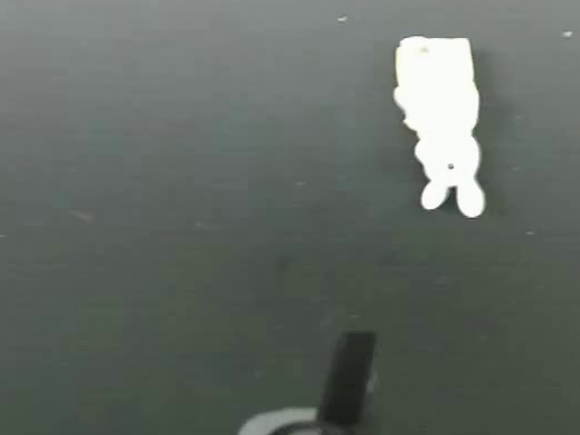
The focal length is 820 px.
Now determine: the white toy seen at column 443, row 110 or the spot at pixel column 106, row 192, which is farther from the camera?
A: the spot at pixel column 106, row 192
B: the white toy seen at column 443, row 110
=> A
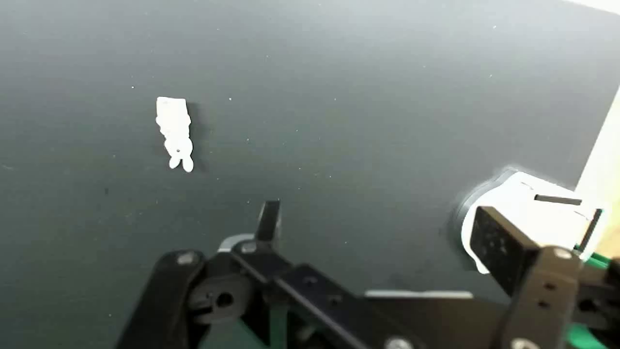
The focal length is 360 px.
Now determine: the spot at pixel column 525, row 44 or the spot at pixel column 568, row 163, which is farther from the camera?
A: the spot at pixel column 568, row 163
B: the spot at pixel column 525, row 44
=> A
